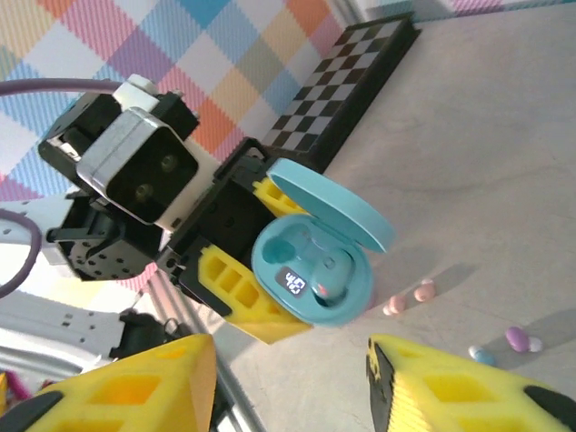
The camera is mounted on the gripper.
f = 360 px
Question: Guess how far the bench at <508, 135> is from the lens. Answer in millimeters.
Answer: About 445 millimetres

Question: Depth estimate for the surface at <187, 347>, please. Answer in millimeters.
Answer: About 80 millimetres

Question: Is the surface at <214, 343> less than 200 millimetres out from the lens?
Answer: No

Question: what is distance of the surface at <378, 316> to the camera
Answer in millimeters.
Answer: About 419 millimetres

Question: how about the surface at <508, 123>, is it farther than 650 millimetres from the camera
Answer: No

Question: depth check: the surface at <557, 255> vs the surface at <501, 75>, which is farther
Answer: The surface at <501, 75>

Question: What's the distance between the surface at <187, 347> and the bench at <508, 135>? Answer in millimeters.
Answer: About 489 millimetres

